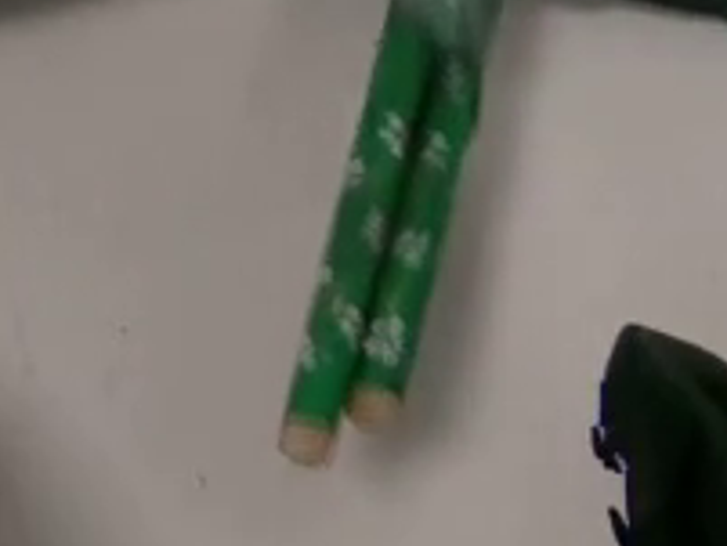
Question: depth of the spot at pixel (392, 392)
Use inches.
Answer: ~6 in

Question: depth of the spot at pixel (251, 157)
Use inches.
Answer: ~7 in

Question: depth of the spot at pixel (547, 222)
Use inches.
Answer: ~7 in

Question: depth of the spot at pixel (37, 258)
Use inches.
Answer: ~7 in

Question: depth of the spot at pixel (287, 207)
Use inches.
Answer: ~7 in

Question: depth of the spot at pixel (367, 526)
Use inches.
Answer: ~7 in

